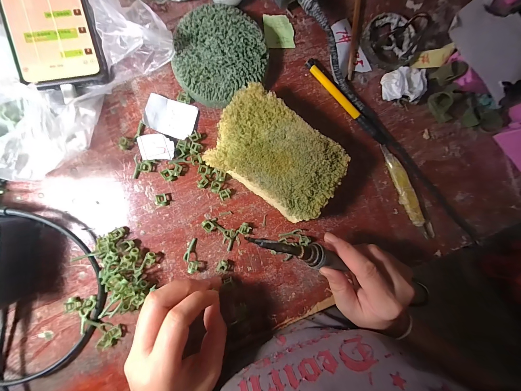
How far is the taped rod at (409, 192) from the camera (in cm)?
28.0
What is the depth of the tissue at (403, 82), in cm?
27.2
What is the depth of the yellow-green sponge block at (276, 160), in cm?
24.2
